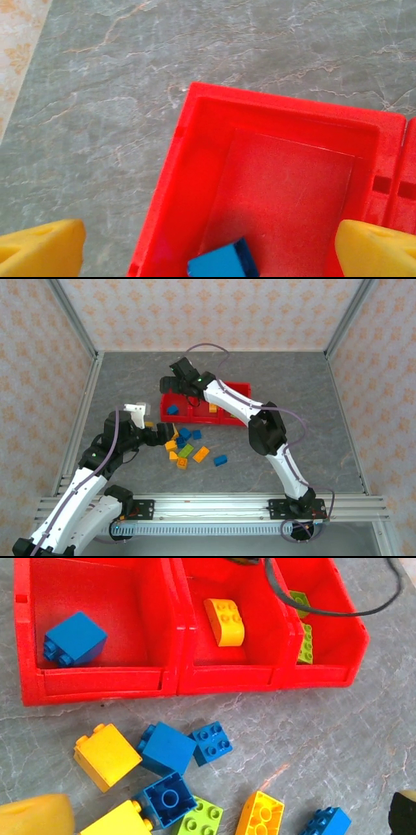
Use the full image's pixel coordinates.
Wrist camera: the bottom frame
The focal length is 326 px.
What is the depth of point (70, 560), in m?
0.334
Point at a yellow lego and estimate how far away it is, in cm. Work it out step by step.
Location: (225, 621)
Endpoints: (219, 599), (233, 646)
Span in the image = √((233 - 219)² + (646 - 599)²) = 49 px
Physical span ≈ 5.8 cm
Distance = focal length × physical span / span in the image = 326 × 5.8 / 49 = 38.6 cm
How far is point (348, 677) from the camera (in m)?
0.407
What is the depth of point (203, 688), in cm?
30.8
